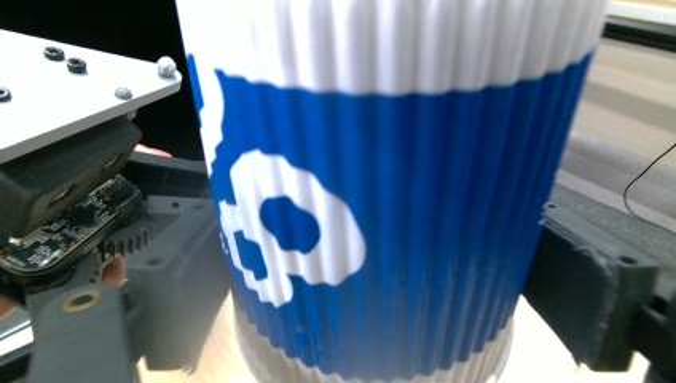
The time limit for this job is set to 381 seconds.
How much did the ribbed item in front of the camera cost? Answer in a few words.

Can't tell from the photo.

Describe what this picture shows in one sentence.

A ribbed white cup with a wide blue band and a white design stands close to the camera between dark gripper parts.

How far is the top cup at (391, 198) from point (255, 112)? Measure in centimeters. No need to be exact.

2 centimeters.

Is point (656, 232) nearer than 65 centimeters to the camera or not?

No.

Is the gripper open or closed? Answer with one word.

Open

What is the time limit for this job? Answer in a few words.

381 seconds

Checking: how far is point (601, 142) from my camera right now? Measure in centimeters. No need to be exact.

137 centimeters.

